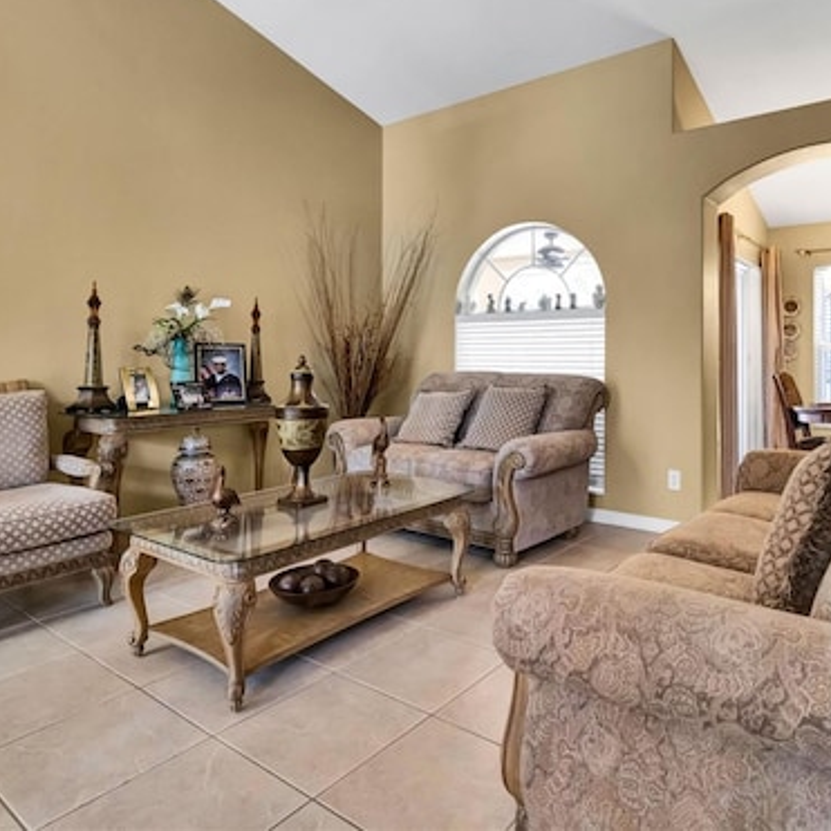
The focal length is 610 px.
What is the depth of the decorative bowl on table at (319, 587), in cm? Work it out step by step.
Edges: (274, 596), (359, 573)
Physical size ≈ 35.1 cm
Size in pixels = sqrt((359 - 274)^2 + (596 - 573)^2) = 88 px
Depth = focal length * physical size / size in pixels = 610 * 35.1 / 88 = 243.3 cm
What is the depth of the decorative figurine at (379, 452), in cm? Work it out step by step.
Edges: (381, 418), (380, 487)
Physical size ≈ 34.6 cm
Size in pixels = sqrt((381 - 380)^2 + (487 - 418)^2) = 69 px
Depth = focal length * physical size / size in pixels = 610 * 34.6 / 69 = 305.9 cm
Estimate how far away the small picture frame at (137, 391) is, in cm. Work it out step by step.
Edges: (131, 367), (131, 415)
Physical size ≈ 27.9 cm
Size in pixels = 415 - 367 = 48 px
Depth = focal length * physical size / size in pixels = 610 * 27.9 / 48 = 354.6 cm
